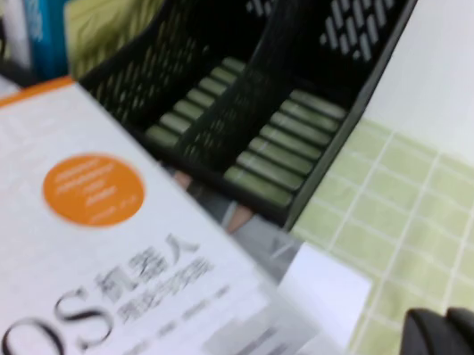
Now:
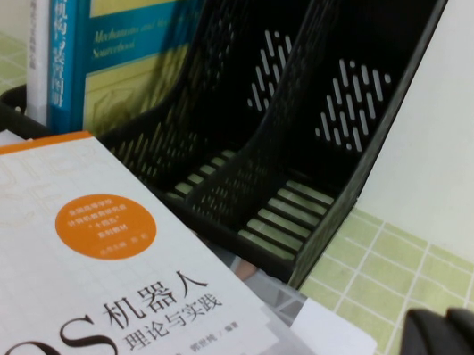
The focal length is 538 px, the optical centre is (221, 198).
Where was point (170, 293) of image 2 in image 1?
[161, 259]
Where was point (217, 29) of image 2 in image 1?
out of view
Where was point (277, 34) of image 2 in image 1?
out of view
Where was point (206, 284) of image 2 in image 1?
[197, 248]
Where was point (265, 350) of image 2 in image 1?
[255, 314]
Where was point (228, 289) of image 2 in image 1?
[219, 251]
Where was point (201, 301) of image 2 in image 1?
[192, 267]
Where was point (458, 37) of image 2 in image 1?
out of view
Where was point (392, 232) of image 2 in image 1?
[400, 142]
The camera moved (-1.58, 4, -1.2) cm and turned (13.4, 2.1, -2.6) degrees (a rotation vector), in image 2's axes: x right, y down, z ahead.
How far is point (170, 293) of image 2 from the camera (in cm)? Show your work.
Match in image 1: (161, 259)
Lens distortion: small
Corrected for the turn = (161, 259) rotated by (-13.4, -2.1, 2.6) degrees = (131, 390)
Parallax in y = 390 - 293 = 97 px
Pixels from centre = 390 - 198 = 192 px
Depth = (focal length * move down - pixels from centre * move ahead) / parallax = (538 * 4 - 192 * (-1.2)) / 97 = (2152 - (-230.4)) / 97 = 2382.4 / 97 = 24.6 cm
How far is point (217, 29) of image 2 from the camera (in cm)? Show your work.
Match in image 1: out of view, so can't triangulate
Estimated depth ≈ 40.1 cm
